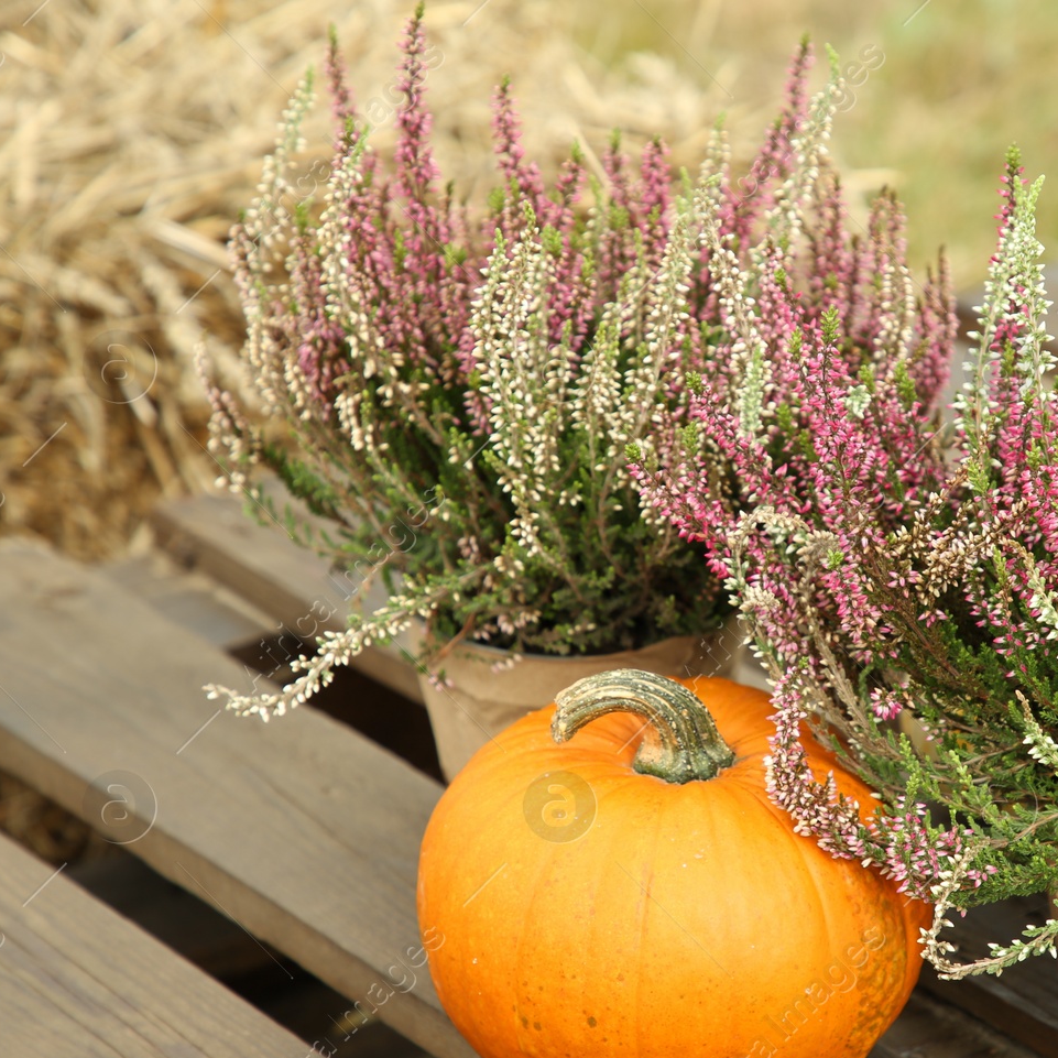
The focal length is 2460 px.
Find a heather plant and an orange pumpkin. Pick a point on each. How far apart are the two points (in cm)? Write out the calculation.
Heather plant: at (515, 367), depth ≈ 96.5 cm
Orange pumpkin: at (656, 909), depth ≈ 90.4 cm
Offset in the image plane ≈ 21.3 cm
Depth offset = 96.5 − 90.4 = 6.1 cm
Total distance = √(offset in the image plane² + depth offset²) = √(21.3² + 6.1²) = 22.2 cm
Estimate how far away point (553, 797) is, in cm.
93.3
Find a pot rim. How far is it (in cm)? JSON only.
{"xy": [622, 652], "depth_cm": 105.9}
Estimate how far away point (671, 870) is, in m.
0.91
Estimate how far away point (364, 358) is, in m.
1.00
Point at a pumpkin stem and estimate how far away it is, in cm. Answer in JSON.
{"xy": [665, 719], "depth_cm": 94.0}
